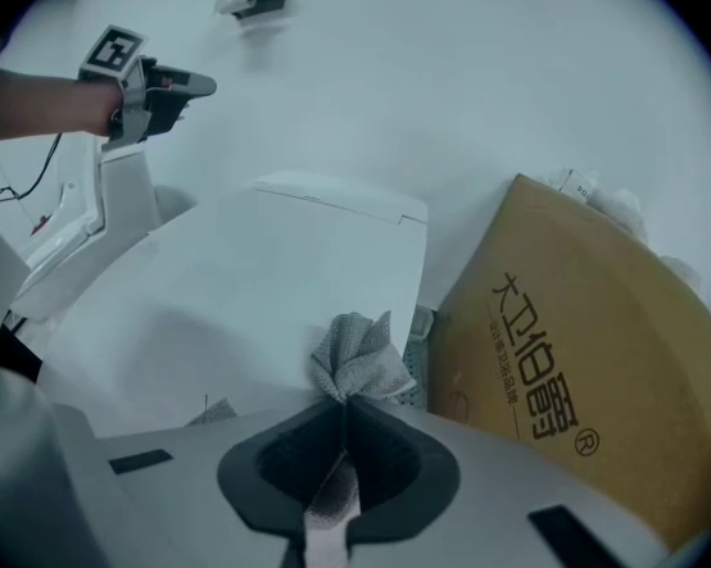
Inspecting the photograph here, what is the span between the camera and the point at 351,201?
14.39 inches

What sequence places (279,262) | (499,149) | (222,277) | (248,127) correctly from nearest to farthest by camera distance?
(222,277), (279,262), (499,149), (248,127)

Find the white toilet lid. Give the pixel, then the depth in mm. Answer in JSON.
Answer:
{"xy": [252, 291], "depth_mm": 169}

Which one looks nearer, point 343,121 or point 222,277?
point 222,277

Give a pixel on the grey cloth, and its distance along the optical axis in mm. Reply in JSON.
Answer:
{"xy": [359, 354], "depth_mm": 116}

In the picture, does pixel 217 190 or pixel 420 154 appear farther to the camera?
pixel 217 190

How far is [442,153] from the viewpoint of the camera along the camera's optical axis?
1.506ft

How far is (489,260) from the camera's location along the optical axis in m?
0.489

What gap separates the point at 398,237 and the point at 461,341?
1.322 feet

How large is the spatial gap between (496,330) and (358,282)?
0.365 meters

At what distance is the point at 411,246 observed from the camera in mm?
276

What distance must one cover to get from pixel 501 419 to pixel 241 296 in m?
0.439

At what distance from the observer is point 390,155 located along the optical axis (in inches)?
19.67

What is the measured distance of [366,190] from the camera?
1.428ft

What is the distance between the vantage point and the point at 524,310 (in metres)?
0.303

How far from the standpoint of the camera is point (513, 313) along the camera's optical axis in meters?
0.330

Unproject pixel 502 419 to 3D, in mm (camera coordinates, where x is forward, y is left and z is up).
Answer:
(250, -263, -231)

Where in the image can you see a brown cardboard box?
(573, 367)

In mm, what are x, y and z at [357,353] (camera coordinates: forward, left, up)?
(116, -1, -43)

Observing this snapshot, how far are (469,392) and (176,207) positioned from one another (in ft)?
4.775
